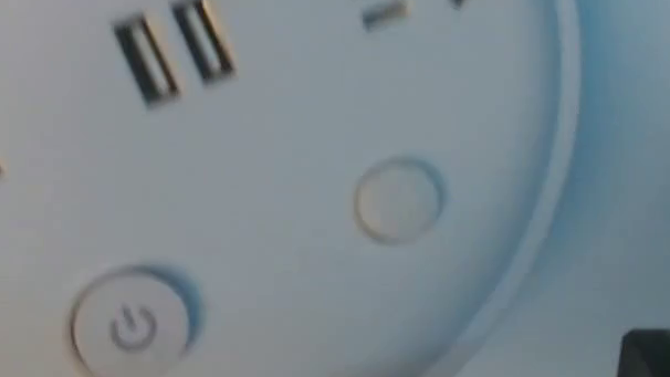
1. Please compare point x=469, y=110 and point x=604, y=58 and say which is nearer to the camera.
Point x=469, y=110
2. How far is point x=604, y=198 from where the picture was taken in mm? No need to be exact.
195 millimeters
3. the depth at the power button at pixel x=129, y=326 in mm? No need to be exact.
135 millimeters
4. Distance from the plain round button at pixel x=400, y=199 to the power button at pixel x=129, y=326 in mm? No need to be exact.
43 millimeters
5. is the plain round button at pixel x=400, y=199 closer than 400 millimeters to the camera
Yes
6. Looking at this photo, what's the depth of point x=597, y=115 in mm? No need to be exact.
195 millimeters
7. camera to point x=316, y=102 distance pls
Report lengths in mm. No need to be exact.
145 millimeters
